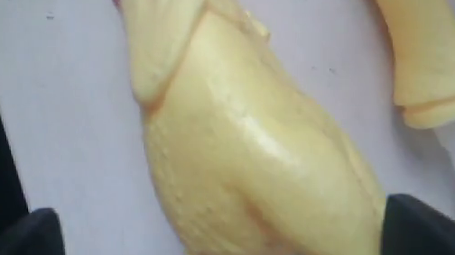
Operator: What forward distance along the tool axis separates the fingertips from the long rubber chicken seen at <442, 78>? I need it in centimeters.
Robot: 9.7 cm or so.
Operator: Left or right: where is the long rubber chicken seen at <442, 78> relative to the jaws?
Robot: Pretty sure it's right.
